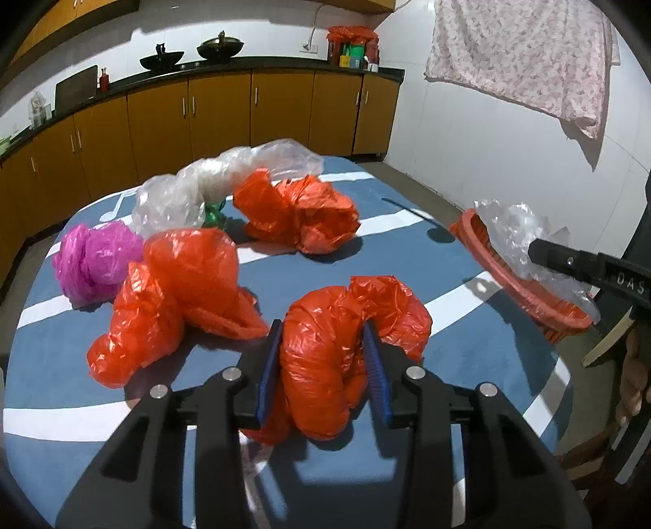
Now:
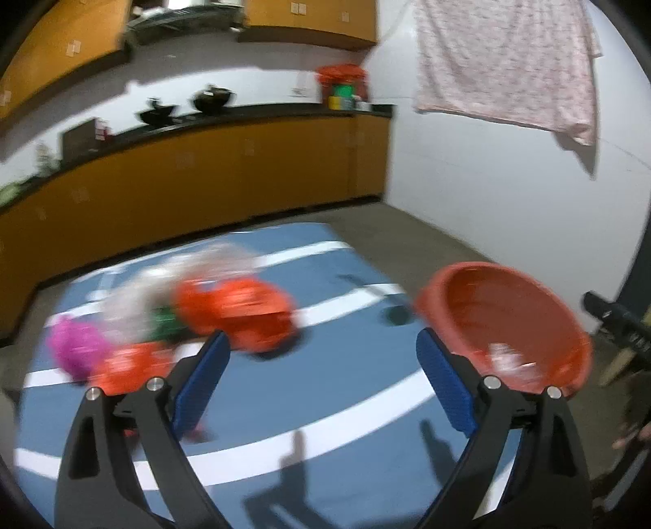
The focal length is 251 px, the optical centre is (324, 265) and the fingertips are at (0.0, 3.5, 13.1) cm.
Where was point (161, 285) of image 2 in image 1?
[215, 175]
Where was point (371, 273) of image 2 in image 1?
[406, 201]
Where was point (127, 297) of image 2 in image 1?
[175, 185]
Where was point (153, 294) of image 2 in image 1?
[205, 184]
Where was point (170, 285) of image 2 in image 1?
[227, 176]
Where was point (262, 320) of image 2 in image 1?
[333, 217]
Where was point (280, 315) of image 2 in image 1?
[353, 214]
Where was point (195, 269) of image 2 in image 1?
[254, 164]
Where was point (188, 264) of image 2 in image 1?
[245, 158]
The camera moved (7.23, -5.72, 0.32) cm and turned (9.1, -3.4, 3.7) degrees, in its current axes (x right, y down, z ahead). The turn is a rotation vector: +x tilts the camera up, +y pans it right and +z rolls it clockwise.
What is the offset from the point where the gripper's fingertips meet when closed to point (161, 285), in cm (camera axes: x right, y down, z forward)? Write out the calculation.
In image 1: (215, 175)
Lens distortion: too large to triangulate
Depth ≈ 20.0 cm
Right of the camera ≈ -15.4 cm
Down from the camera ≈ 1.9 cm
From the fingertips = (right, down, depth) - fingertips = (-15.4, 1.9, 20.0) - (0.0, 3.5, 13.1) = (-15.4, -1.6, 6.9) cm
If I closed now, would that point be between the fingertips? no
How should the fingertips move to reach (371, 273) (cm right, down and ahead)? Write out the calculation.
In image 1: (406, 201)
Lens distortion: too large to triangulate
Depth ≈ 33.8 cm
Right of the camera = (x - centre x) · depth / focal length = (371 - 324) · 33.8 / 251 = 6.3 cm
Down from the camera = (y - centre y) · depth / focal length = (273 - 265) · 33.8 / 251 = 1.1 cm
From the fingertips = (right, down, depth) - fingertips = (6.3, 1.1, 33.8) - (0.0, 3.5, 13.1) = (6.3, -2.4, 20.7) cm
If I closed now, would that point be between the fingertips? no
